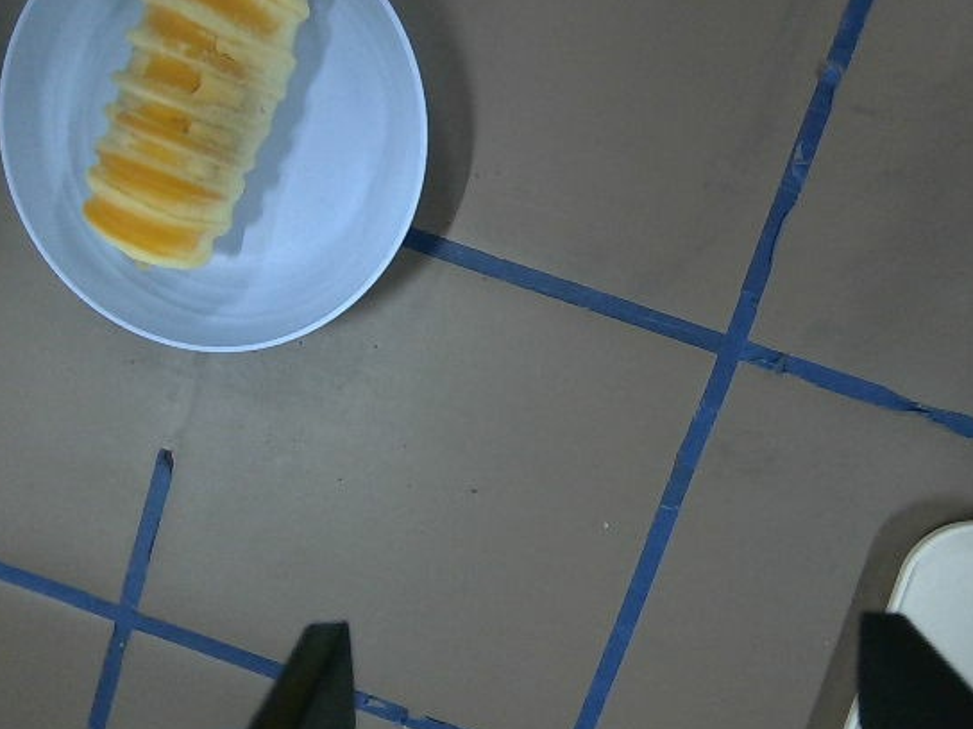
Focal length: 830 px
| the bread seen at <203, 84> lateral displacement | left by 0.153 m |
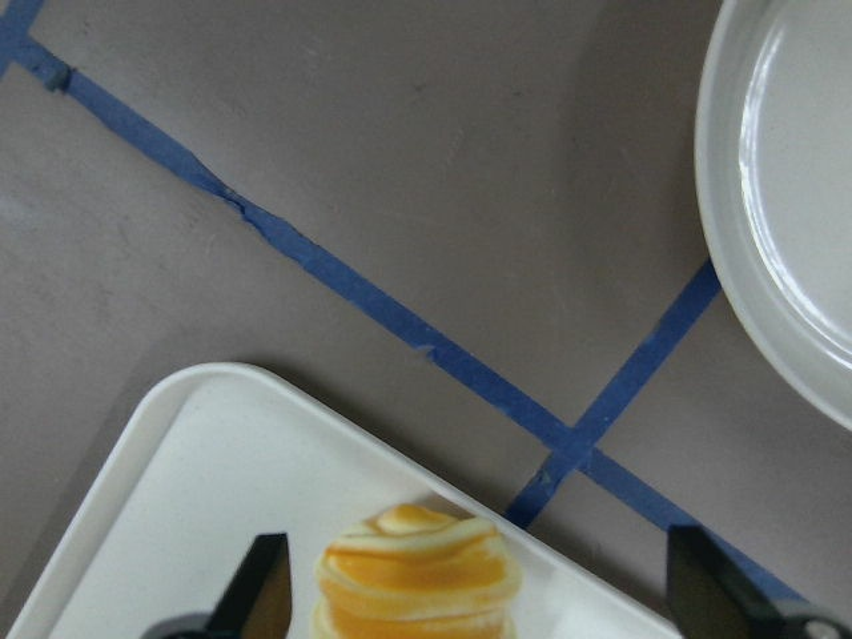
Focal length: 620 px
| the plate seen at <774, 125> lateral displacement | right by 0.092 m |
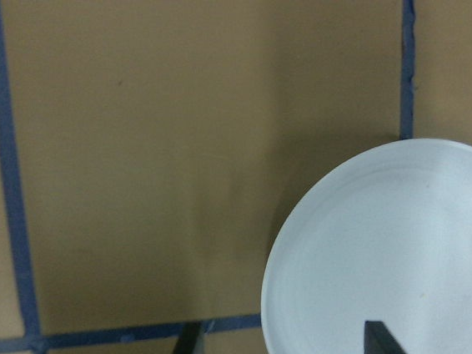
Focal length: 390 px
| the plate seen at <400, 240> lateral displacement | right by 0.099 m |
